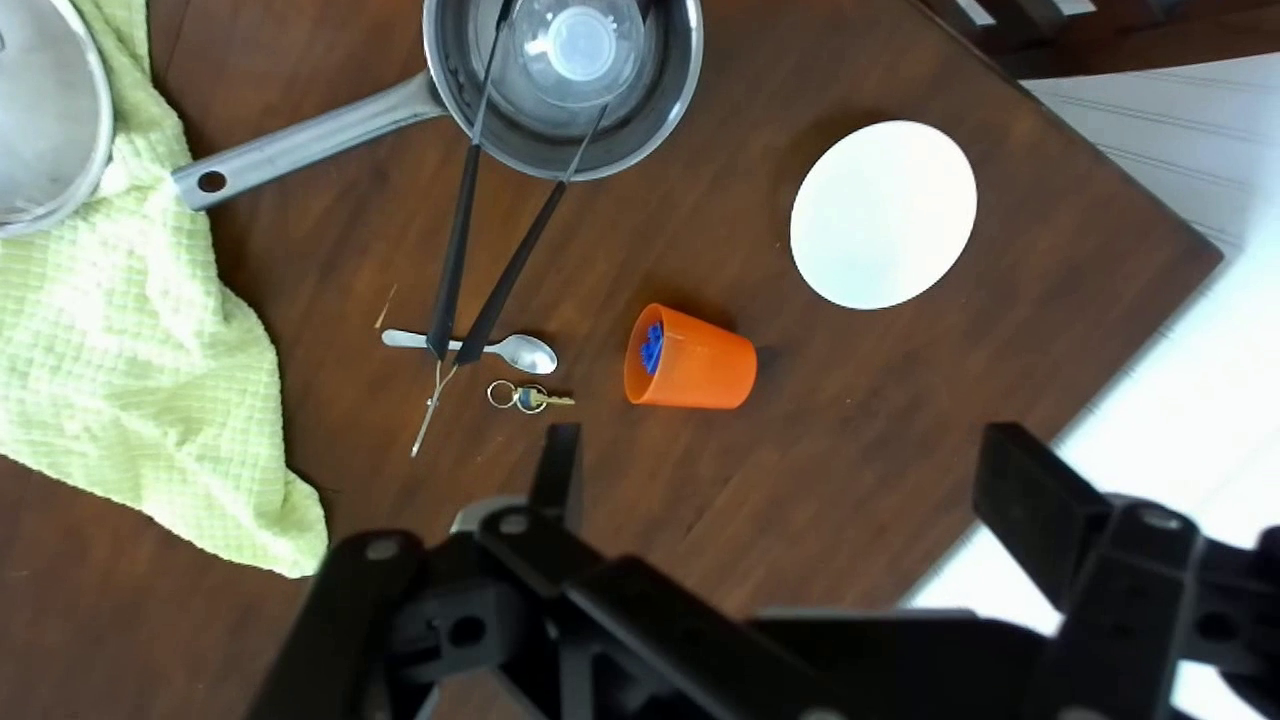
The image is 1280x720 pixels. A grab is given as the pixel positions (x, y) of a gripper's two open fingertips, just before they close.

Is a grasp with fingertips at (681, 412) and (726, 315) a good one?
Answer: Yes

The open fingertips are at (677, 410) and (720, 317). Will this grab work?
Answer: Yes

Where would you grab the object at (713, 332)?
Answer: [[678, 410], [719, 316]]

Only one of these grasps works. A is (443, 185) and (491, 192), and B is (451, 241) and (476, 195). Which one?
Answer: A

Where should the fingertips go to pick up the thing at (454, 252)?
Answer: [[436, 212], [491, 225]]

